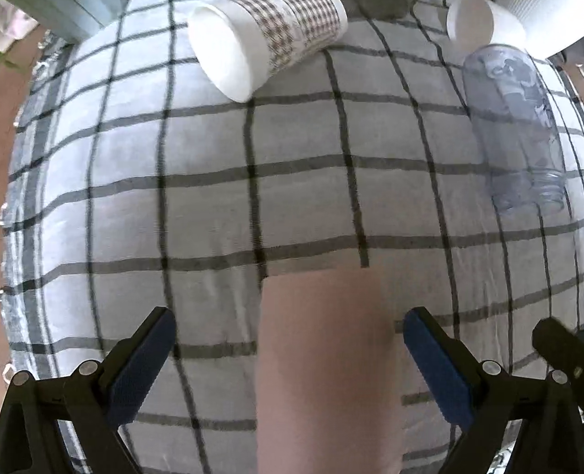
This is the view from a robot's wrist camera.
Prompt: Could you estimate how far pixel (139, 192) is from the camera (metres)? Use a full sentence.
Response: The distance from the camera to pixel (139, 192) is 0.164 metres.

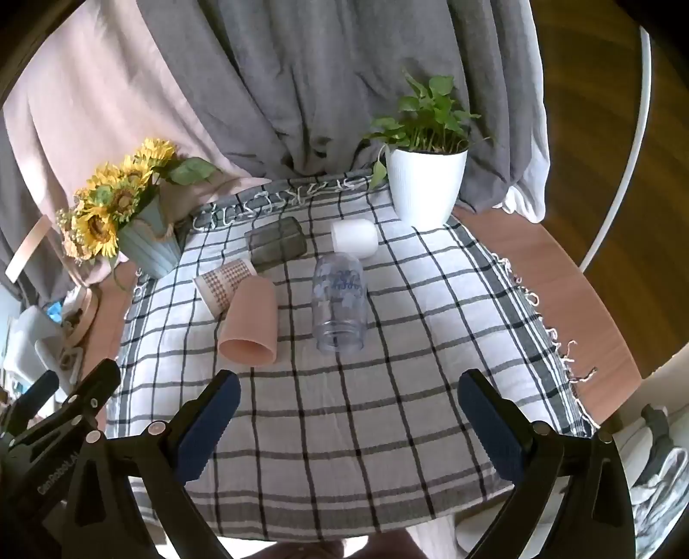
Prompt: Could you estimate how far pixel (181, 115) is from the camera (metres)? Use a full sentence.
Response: The distance from the camera to pixel (181, 115) is 0.376 metres.

